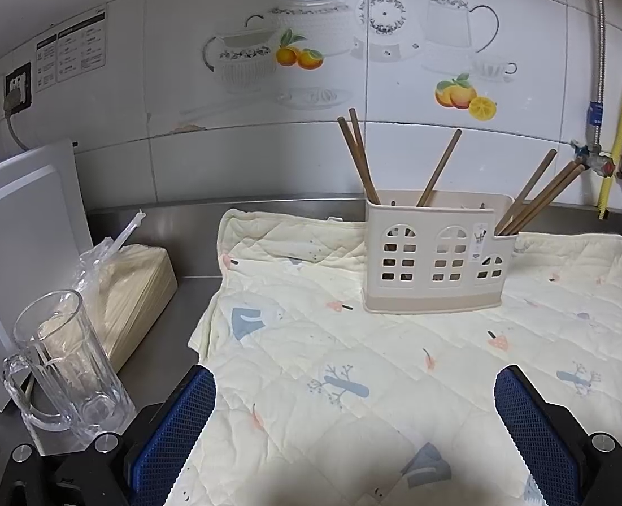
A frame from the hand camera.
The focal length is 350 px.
(1) Give the depth of the point at (512, 101) relative to the camera. (Unit: m)
Solution: 0.429 m
(2) Give the depth of the point at (259, 493) relative to the camera. (Unit: m)
Solution: 0.217 m
(3) Give the depth of the point at (68, 321) relative to the camera. (Unit: m)
Solution: 0.235 m
(4) Give the depth of the point at (326, 316) relative to the camera. (Unit: m)
Solution: 0.423 m
(5) Give the depth of the point at (548, 436) relative to the camera. (Unit: m)
Solution: 0.063 m
(6) Give the depth of the point at (373, 128) relative to the camera. (Unit: m)
Solution: 0.468 m
